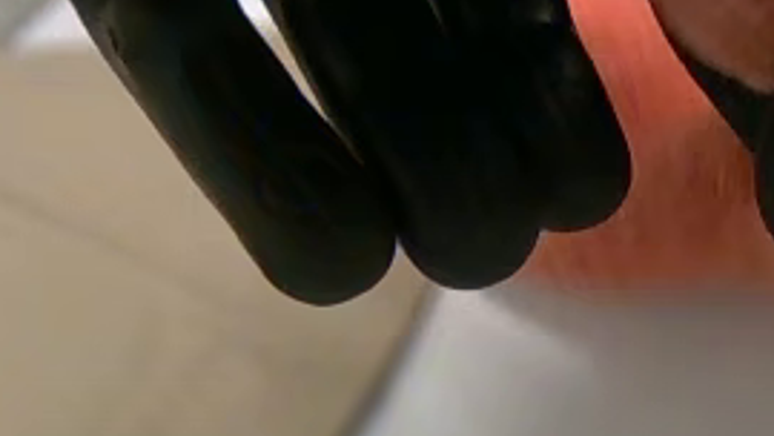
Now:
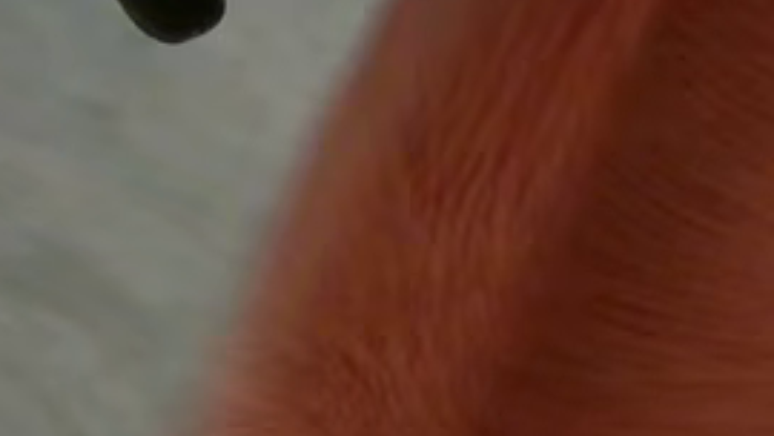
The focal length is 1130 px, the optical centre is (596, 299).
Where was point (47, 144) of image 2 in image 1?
out of view
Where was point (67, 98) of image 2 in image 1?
out of view
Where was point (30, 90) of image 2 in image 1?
out of view
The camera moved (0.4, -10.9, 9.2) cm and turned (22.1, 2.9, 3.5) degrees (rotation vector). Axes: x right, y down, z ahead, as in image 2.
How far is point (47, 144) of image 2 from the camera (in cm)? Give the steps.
Match in image 1: out of view, so can't triangulate
Depth ~ 51.8 cm
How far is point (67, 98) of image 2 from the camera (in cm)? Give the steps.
Match in image 1: out of view, so can't triangulate
Depth ~ 52.3 cm
